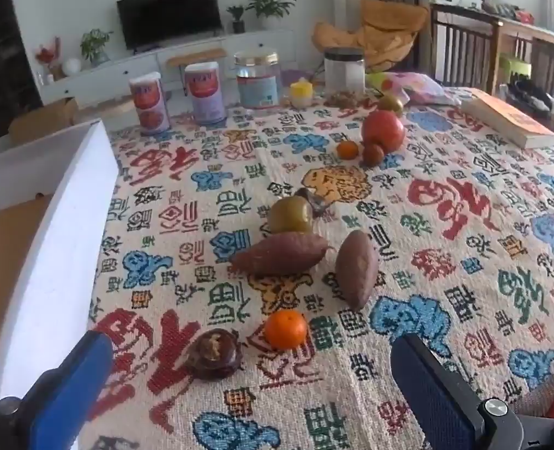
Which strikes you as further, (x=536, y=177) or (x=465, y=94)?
(x=465, y=94)

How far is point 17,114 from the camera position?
2.430 m

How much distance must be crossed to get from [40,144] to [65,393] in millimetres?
521

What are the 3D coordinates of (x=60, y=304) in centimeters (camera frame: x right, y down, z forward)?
(-18.5, 6.7, 24.1)

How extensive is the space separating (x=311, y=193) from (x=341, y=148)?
0.460 ft

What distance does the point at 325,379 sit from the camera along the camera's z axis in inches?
9.26

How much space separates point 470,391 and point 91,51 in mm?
3257

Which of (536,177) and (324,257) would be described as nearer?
(324,257)

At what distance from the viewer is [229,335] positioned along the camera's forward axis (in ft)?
0.834

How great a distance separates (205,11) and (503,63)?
7.745 ft

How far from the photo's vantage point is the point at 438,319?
0.267 meters

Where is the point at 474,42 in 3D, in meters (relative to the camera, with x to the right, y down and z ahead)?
(1.332, -1.214, 1.716)

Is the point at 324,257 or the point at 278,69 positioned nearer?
the point at 324,257

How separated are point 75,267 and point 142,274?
2.90 inches

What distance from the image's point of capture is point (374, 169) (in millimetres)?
465

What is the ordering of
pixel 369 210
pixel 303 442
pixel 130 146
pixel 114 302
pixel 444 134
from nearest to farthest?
1. pixel 303 442
2. pixel 114 302
3. pixel 369 210
4. pixel 444 134
5. pixel 130 146

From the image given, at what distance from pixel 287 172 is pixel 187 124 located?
0.297 m

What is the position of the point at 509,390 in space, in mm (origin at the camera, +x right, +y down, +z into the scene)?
(194, 131, 202)

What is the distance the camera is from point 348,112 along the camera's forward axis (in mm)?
638

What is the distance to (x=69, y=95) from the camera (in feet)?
8.064

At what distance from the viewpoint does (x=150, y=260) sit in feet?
1.154

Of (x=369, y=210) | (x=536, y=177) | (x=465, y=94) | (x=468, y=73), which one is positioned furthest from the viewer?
(x=468, y=73)

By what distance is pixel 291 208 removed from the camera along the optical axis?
33.3 centimetres
